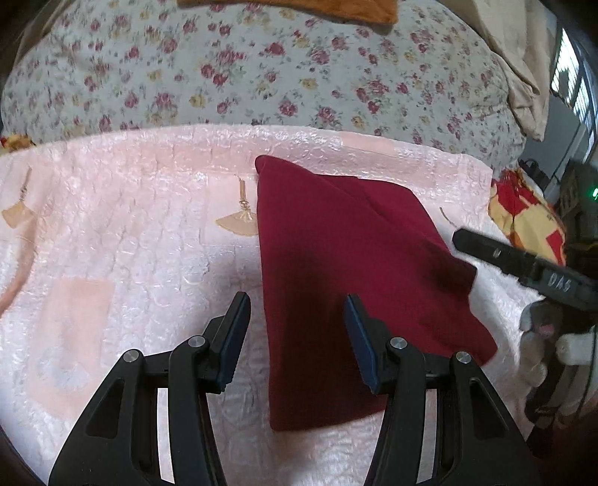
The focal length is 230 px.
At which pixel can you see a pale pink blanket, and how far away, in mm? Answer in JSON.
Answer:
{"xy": [130, 232], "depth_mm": 209}

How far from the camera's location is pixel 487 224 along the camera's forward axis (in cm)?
37.8

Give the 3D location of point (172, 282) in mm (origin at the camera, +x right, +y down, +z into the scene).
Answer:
(-110, 33, 183)

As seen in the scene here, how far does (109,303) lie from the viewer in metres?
0.149

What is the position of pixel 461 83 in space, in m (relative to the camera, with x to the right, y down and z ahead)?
(0.404, -0.395, 0.348)

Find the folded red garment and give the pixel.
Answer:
(336, 269)

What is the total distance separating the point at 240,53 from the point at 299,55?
0.093 meters

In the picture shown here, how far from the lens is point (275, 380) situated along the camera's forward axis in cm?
11.8

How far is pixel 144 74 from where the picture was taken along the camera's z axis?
0.770 ft

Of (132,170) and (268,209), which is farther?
(132,170)

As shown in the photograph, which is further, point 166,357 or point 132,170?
point 132,170

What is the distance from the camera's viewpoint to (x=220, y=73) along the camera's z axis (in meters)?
0.262

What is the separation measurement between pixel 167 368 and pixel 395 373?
3.16 inches

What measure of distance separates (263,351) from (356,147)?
0.969 feet

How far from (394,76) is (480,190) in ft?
0.993

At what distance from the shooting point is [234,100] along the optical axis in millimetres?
282

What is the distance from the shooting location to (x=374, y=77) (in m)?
0.312

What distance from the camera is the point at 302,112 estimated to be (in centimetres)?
31.0

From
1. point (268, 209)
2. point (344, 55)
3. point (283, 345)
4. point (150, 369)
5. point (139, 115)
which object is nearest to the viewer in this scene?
point (150, 369)
